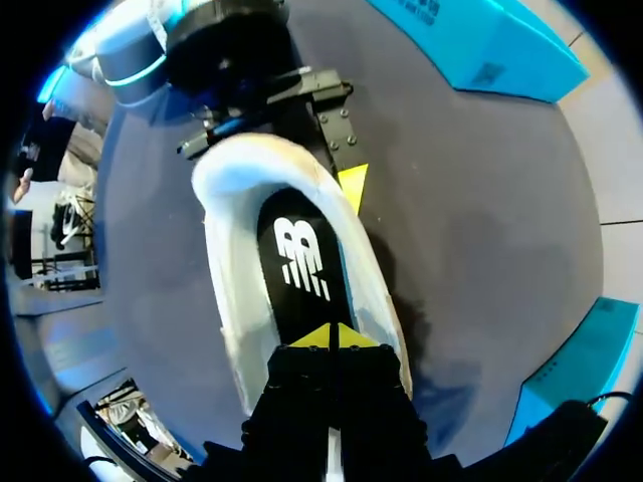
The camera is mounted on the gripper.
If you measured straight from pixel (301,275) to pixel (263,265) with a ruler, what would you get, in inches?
Looks like 1.1 inches.
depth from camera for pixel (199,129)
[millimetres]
Looks like 188 millimetres.
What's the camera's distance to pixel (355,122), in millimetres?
Close to 179 millimetres.
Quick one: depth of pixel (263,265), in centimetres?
14.1 centimetres.
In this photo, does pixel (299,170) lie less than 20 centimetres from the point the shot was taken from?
Yes.
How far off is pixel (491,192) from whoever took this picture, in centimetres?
It's 17.1 centimetres away.
